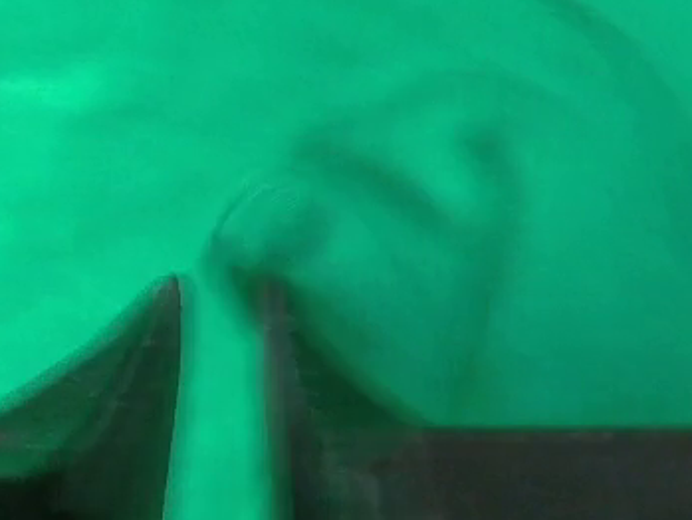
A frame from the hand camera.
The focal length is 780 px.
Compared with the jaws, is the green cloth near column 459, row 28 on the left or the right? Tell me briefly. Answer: Should be right.
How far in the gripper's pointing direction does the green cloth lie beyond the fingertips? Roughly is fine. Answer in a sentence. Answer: It's 4 centimetres.
